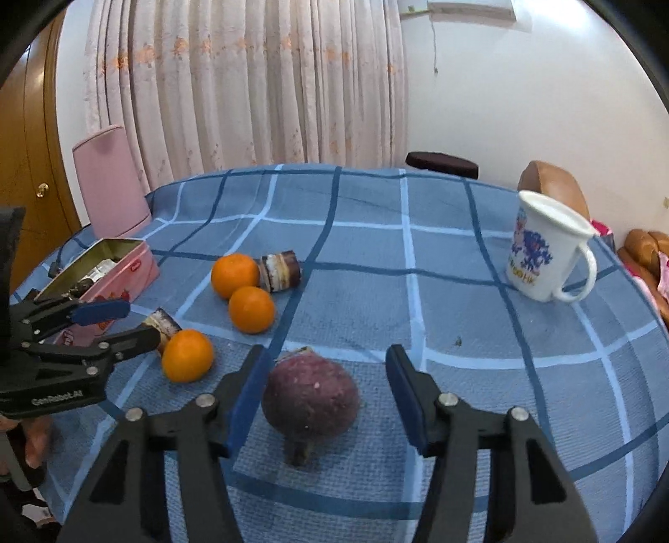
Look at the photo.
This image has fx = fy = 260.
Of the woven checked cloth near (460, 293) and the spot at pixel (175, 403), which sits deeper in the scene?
the woven checked cloth near (460, 293)
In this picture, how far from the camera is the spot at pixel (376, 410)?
approx. 14.2 cm
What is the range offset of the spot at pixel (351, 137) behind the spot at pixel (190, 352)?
approx. 153.7 cm
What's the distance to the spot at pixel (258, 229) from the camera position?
approx. 33.5 cm
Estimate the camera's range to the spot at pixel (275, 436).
approx. 13.2 cm
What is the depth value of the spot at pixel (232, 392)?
approx. 7.9 cm
